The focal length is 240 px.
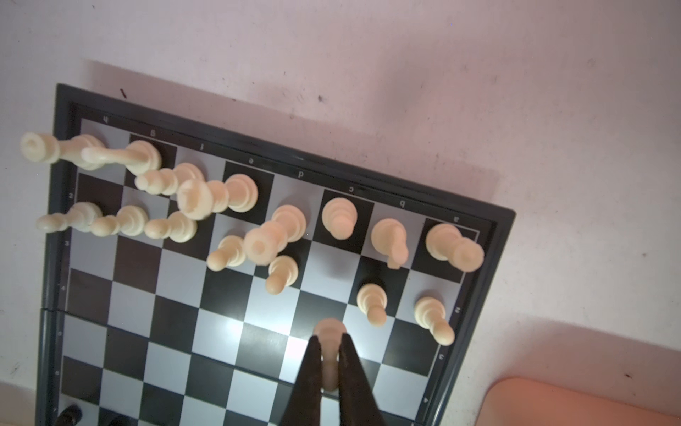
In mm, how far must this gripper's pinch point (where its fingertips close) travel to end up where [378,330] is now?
51

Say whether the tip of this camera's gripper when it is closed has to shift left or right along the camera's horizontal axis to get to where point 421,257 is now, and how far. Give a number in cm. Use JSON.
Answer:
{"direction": "right", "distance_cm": 5.1}

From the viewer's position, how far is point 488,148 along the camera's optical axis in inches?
5.37

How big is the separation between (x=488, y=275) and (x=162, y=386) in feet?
0.662

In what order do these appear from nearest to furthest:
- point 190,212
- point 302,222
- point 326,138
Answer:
point 190,212
point 302,222
point 326,138

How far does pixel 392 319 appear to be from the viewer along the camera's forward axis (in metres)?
0.132

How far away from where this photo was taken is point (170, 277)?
0.139 meters

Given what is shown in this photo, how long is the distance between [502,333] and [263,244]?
0.159m

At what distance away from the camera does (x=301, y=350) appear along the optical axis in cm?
13.9

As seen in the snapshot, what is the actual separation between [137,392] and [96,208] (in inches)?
4.40

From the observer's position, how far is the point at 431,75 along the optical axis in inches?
5.25

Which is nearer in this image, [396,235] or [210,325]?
[396,235]

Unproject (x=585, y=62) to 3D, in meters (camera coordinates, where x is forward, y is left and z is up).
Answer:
(0.127, -0.137, 0.075)

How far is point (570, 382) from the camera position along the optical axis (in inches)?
5.95

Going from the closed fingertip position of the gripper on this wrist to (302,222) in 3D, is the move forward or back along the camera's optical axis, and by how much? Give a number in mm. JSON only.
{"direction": "forward", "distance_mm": 27}

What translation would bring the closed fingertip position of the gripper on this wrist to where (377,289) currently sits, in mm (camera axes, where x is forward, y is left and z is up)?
(31, -26, 13)

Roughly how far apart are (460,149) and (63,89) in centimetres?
21.9

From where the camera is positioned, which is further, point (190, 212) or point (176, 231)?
point (176, 231)

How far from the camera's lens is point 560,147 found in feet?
0.438

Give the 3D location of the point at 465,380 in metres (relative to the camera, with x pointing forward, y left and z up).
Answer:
(0.156, -0.090, -0.103)

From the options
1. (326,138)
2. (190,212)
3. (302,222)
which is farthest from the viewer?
(326,138)

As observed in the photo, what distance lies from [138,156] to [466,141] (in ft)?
0.567

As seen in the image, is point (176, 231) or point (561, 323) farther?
point (561, 323)

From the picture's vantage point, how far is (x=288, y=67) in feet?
0.453

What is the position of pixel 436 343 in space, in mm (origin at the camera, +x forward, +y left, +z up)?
(133, -60, -69)

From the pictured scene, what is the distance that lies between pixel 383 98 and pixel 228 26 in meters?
0.097

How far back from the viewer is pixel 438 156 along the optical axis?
0.455 ft
